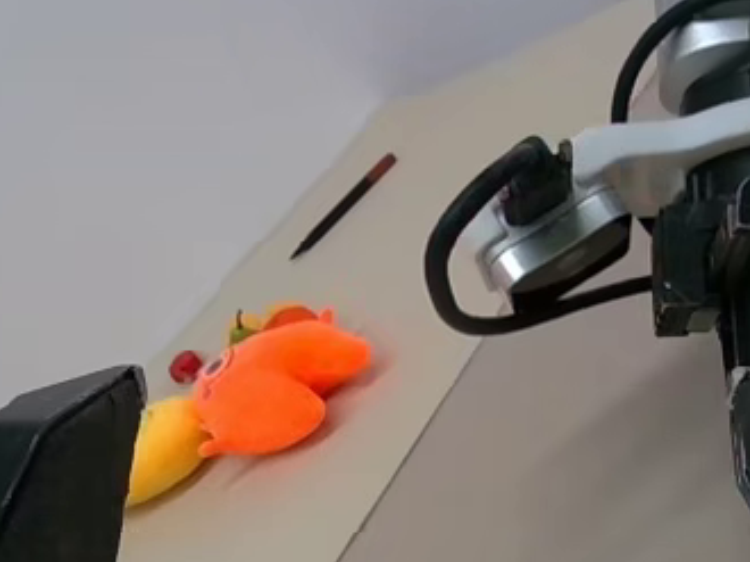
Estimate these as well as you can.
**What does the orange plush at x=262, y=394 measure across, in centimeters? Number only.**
10.2

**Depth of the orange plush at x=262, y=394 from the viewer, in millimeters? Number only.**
486

